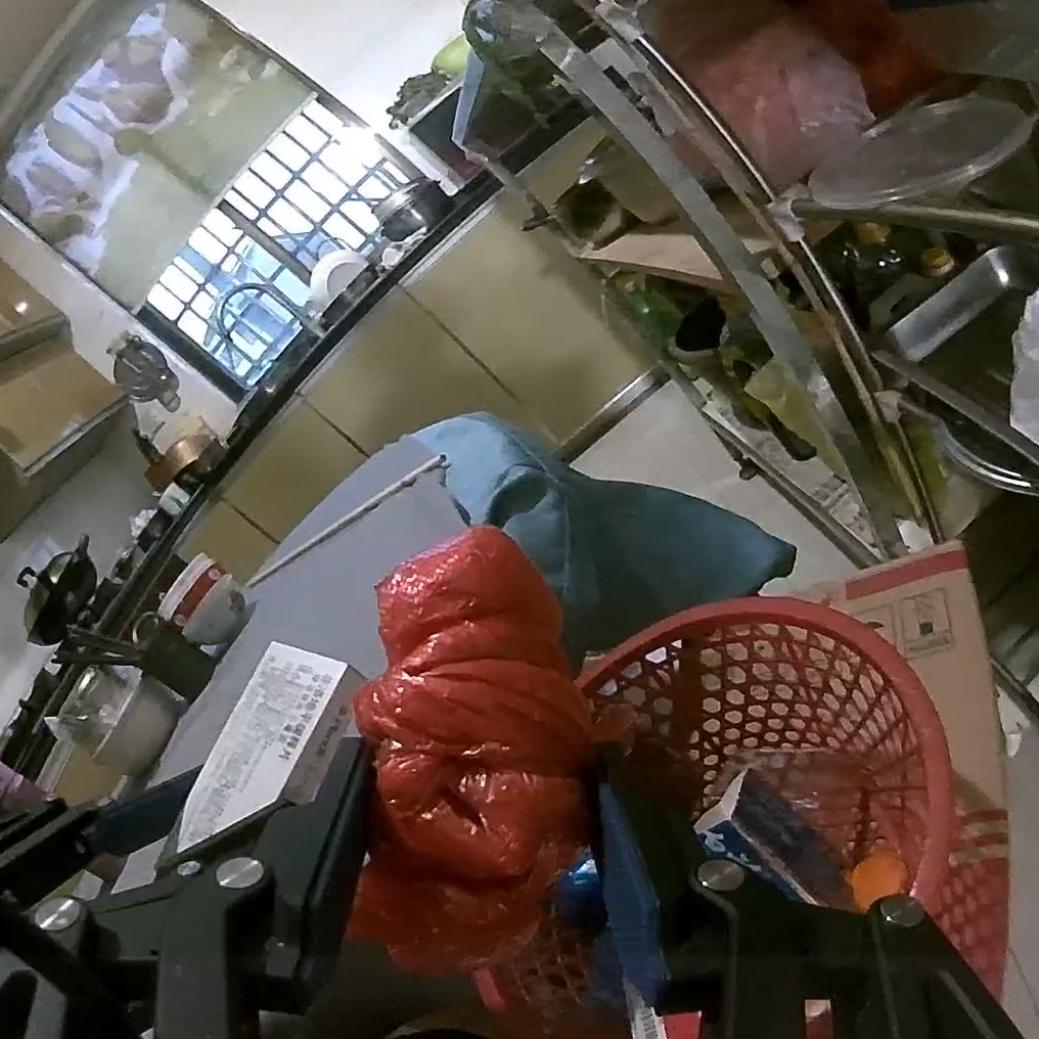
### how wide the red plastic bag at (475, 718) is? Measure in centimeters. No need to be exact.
Approximately 4 centimeters.

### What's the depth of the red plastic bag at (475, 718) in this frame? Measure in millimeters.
About 103 millimeters.

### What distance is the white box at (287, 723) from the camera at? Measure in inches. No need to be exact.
Around 8 inches.

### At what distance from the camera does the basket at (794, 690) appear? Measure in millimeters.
301 millimeters from the camera.

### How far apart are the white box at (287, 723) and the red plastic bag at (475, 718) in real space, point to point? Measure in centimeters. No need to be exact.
Around 12 centimeters.

